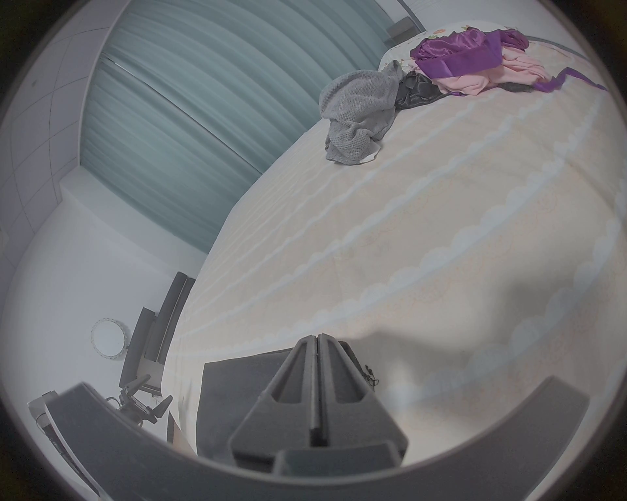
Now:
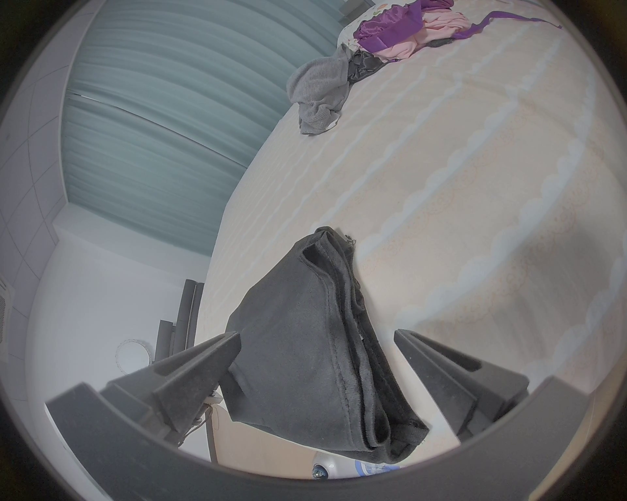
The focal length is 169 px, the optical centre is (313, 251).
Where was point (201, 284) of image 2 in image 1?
[191, 280]
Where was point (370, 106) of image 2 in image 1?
[428, 148]
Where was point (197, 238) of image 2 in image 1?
[197, 233]
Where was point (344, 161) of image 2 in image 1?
[383, 226]
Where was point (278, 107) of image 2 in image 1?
[305, 119]
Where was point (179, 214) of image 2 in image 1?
[184, 205]
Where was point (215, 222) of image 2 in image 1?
[218, 221]
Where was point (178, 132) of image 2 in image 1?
[199, 123]
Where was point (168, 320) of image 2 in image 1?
[151, 309]
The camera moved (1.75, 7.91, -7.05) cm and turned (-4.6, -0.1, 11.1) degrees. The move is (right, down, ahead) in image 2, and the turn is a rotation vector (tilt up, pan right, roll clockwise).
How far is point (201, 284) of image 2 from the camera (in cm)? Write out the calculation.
In image 1: (191, 280)
Lens distortion: too large to triangulate
Depth ≈ 214.3 cm
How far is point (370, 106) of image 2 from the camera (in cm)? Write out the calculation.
In image 1: (428, 148)
Lens distortion: too large to triangulate
Depth ≈ 22.1 cm
